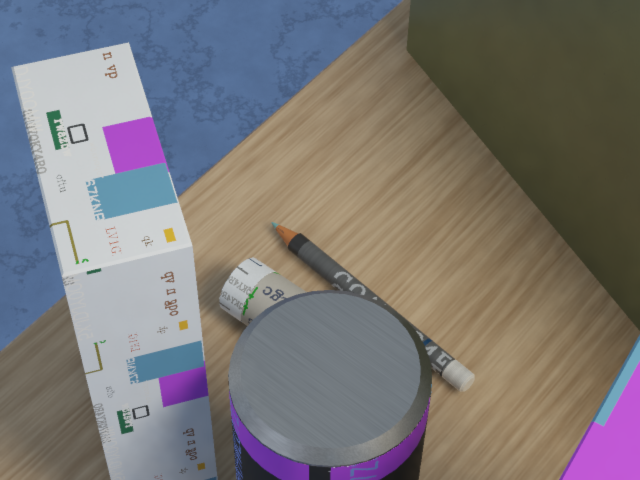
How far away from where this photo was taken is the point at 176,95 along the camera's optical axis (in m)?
1.574

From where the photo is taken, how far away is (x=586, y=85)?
56.3cm

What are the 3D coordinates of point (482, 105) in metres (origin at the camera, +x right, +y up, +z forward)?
(0.076, 0.063, 0.653)

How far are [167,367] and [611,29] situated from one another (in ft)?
0.697

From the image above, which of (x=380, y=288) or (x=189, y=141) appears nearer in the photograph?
(x=380, y=288)

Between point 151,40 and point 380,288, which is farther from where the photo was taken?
point 151,40

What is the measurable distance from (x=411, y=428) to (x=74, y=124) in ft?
0.468

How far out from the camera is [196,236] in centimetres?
63.3

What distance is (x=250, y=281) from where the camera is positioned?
0.588 metres

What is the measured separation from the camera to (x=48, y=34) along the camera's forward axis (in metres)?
1.628

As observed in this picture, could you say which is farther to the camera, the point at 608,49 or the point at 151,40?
the point at 151,40

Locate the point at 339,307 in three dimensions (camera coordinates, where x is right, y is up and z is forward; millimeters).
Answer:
(6, -22, 465)

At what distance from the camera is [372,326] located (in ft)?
1.511

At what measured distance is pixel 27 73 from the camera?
452 mm

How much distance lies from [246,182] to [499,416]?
16.4cm

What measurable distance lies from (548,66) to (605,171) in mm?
50

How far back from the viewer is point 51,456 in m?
0.567
